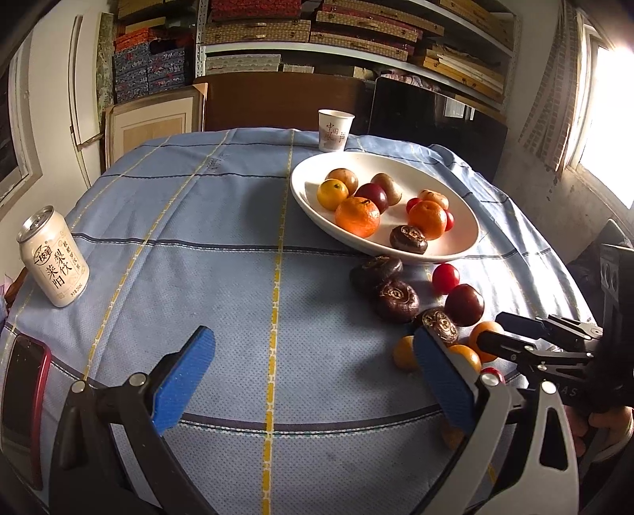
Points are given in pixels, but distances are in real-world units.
| distance between the point at [218, 375] and the point at [396, 352] | 127 mm. |
| the point at [231, 114] observed depth | 1047 mm. |
| the point at [396, 352] camera depth | 161 mm. |
| depth reading for the point at [314, 351] | 171 mm. |
| the point at [351, 77] farther than the point at [218, 375] by | 859 mm. |
| the point at [145, 312] depth estimate | 170 mm. |
| the point at [385, 103] z-depth | 1009 mm. |
